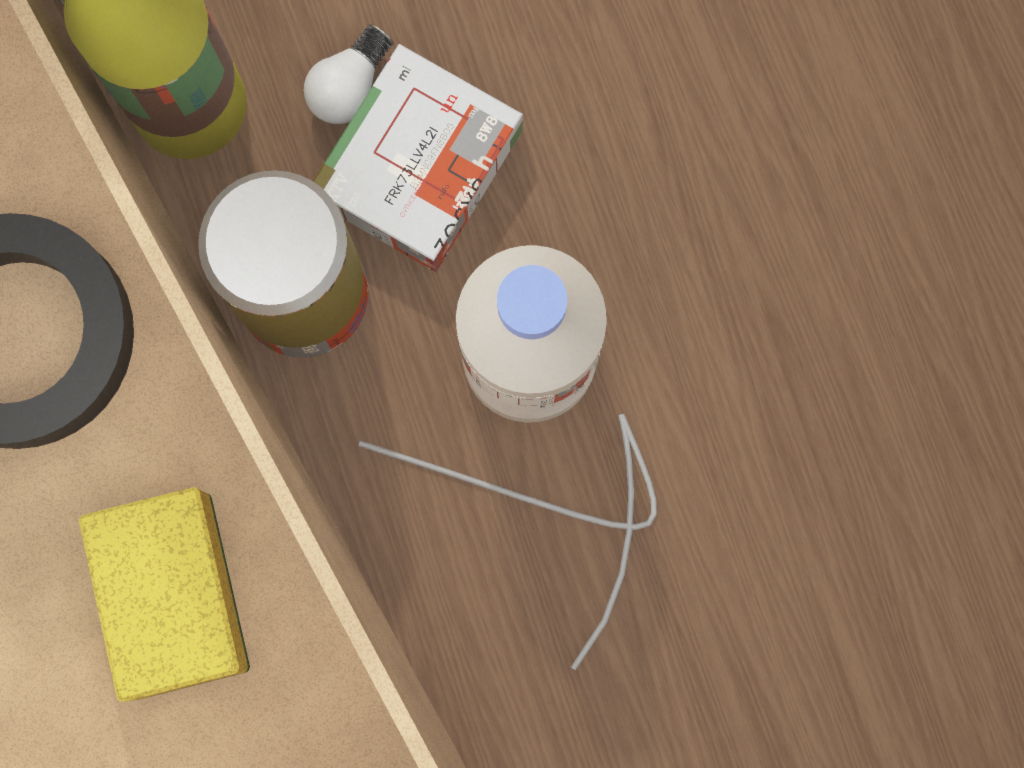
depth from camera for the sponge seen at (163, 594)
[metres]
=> Roughly 0.83 meters from the viewpoint.
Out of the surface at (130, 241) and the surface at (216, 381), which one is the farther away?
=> The surface at (130, 241), by depth.
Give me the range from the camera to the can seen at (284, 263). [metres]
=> The can seen at (284, 263) sits about 0.78 meters away.
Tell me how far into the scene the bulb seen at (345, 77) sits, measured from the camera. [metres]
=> I'd estimate 0.88 meters.
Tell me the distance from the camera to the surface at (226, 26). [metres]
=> Roughly 0.92 meters.
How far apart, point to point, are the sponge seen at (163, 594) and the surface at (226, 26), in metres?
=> Estimated: 0.30 meters.
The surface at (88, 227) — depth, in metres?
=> Roughly 0.90 meters.
